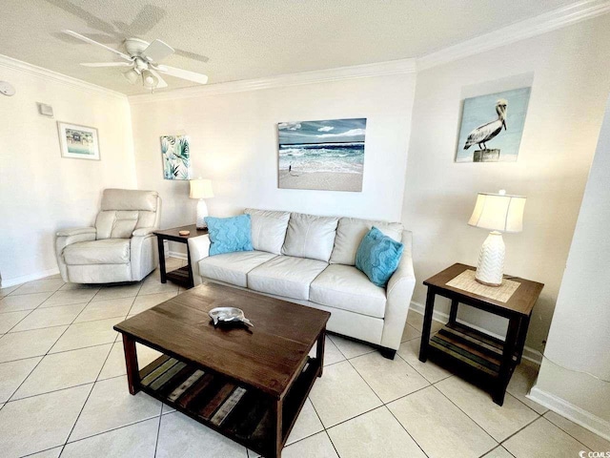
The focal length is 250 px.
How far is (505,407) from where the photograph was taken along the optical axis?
138 cm

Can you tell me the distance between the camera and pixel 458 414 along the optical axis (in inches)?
52.6

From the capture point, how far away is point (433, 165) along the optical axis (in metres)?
2.18

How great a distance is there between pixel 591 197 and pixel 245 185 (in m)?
2.91

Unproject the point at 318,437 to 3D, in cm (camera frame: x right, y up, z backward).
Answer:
(7, -101, -119)

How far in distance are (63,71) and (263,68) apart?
226cm

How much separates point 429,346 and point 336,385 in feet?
2.34

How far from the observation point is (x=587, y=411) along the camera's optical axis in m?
1.27

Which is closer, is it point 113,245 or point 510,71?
point 510,71

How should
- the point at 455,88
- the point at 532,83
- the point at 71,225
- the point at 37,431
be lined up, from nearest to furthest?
the point at 37,431 → the point at 532,83 → the point at 455,88 → the point at 71,225

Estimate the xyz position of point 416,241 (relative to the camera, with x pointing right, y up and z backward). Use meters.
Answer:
(1.08, -0.12, -2.37)

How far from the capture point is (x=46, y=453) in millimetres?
1081

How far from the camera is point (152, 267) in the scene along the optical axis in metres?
2.90

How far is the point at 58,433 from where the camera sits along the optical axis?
117 cm

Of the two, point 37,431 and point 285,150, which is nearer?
point 37,431

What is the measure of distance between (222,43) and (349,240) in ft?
6.64

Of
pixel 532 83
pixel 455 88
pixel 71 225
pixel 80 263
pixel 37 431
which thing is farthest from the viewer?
pixel 71 225

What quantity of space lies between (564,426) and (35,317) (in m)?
3.74

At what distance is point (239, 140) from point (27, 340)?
258cm

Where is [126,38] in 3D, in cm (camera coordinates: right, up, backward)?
(-149, 159, -206)

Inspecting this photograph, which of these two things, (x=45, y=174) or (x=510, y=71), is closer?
(x=510, y=71)

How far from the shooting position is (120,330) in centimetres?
126

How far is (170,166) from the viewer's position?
137 inches
